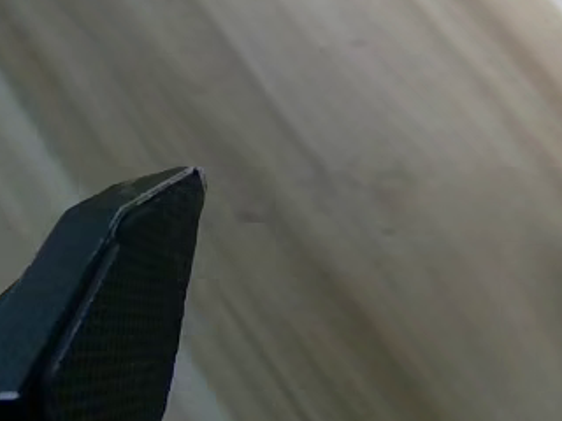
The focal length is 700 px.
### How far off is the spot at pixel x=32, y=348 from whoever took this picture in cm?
6.5 centimeters.

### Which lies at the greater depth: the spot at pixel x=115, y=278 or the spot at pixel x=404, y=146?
The spot at pixel x=404, y=146.

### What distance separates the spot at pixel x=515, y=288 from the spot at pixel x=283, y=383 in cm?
6.3 centimeters.

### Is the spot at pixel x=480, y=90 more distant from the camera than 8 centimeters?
Yes.

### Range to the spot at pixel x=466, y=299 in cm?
17.4 centimeters.

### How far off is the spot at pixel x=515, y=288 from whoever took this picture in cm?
17.2 centimeters.

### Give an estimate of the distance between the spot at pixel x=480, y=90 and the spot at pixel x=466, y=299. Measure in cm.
5.5 centimeters.

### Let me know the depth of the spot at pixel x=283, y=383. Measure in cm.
18.2 centimeters.

